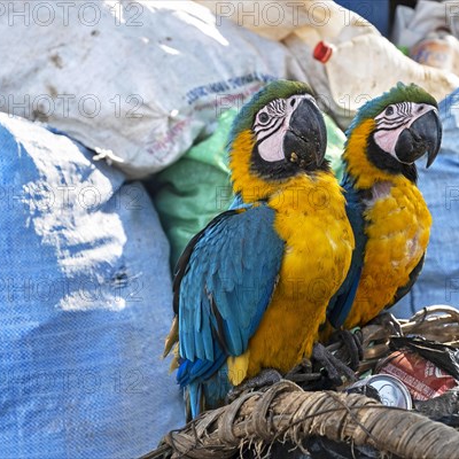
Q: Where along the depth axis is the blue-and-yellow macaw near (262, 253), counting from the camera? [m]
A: 1.519 metres
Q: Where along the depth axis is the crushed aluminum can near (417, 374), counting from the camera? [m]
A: 1.536 metres
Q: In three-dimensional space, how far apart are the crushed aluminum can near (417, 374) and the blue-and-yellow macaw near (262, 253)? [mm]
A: 225 millimetres
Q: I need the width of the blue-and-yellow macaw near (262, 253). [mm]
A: 176 millimetres
